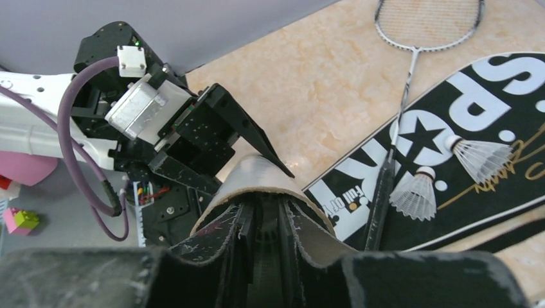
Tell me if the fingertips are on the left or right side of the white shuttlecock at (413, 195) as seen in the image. Left.
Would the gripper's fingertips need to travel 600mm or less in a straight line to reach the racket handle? Yes.
